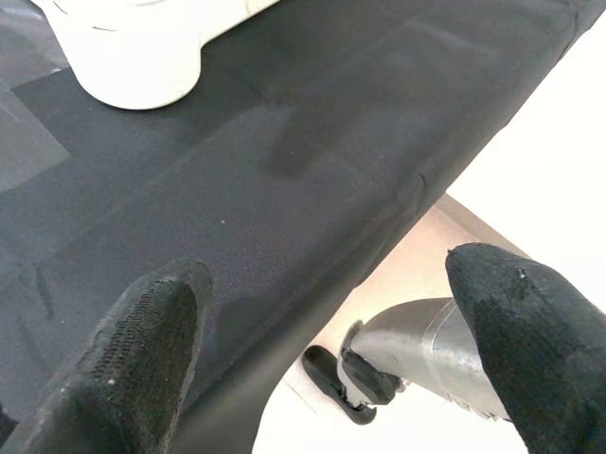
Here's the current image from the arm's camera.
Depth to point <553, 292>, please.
6.9 centimetres.
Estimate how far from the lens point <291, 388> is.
81.6 centimetres.
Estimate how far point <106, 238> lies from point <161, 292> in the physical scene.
9.2 centimetres.
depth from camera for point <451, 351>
36.7 centimetres.
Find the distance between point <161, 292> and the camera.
7.6 centimetres.
